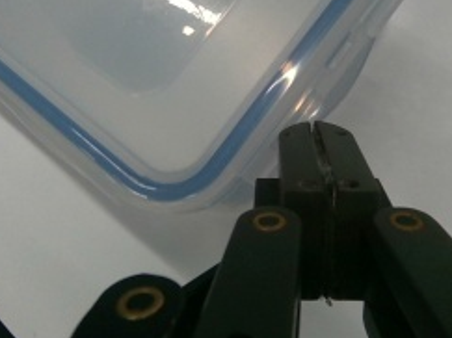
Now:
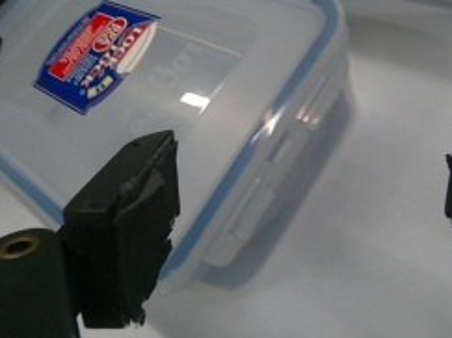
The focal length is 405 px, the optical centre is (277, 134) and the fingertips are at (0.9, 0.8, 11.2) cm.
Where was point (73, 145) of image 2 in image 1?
[56, 18]
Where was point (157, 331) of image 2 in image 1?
[143, 242]
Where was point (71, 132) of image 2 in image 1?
[53, 0]
